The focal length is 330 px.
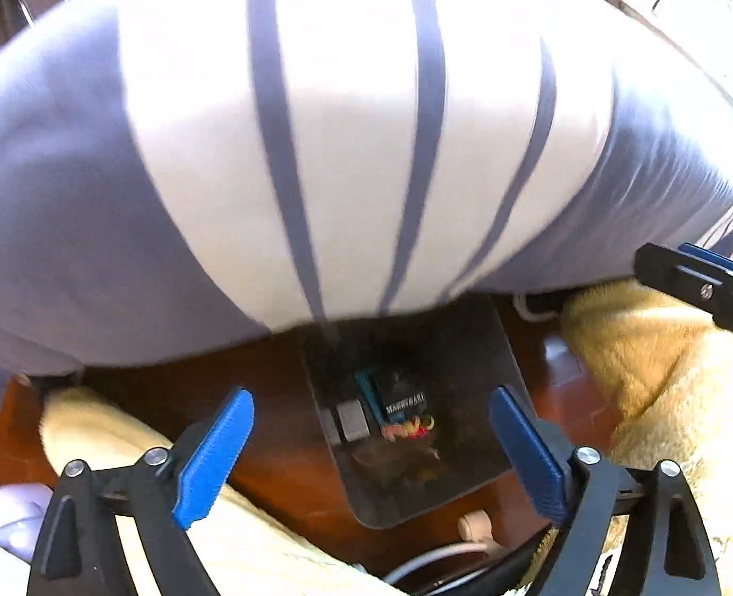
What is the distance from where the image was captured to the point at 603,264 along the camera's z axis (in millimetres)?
259

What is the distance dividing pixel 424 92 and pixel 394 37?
23 millimetres

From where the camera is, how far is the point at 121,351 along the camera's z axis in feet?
0.607

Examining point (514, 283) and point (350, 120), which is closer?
point (350, 120)

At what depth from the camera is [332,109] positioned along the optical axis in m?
0.093

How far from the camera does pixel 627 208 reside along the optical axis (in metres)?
0.167

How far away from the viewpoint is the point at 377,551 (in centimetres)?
38.4

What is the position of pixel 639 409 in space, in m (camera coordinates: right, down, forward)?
(0.340, 0.139, 0.280)

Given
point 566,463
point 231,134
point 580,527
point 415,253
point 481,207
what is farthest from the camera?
point 415,253

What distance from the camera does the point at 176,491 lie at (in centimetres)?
5.6

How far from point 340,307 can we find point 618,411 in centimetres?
39.6

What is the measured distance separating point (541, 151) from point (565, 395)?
567 mm

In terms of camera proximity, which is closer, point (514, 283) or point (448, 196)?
point (448, 196)

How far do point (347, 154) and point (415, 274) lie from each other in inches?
4.34

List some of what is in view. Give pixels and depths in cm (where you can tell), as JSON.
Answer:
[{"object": "colourful pipe-cleaner twist", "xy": [408, 429]}, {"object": "small grey block", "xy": [350, 419]}, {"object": "dark bin", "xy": [500, 363], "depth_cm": 30.6}, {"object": "white cable", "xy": [426, 561]}, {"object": "wooden floor", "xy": [268, 437], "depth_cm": 42.9}, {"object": "blue strip", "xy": [367, 392]}]

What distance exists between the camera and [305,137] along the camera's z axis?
0.099 m

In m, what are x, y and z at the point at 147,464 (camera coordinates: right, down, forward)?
(-0.057, 0.043, 0.062)

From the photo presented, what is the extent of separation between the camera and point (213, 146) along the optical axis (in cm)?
9.1
